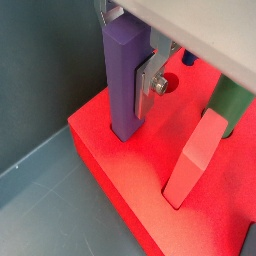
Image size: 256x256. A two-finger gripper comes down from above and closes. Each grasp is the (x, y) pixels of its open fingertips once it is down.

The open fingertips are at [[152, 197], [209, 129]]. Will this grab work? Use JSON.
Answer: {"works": true}

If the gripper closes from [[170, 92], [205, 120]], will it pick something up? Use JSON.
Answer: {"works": false, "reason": "misses"}

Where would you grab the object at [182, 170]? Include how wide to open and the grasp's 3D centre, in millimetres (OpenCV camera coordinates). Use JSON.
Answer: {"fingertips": [[170, 146], [212, 186]], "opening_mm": 38, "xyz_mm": [52, 23, 124]}

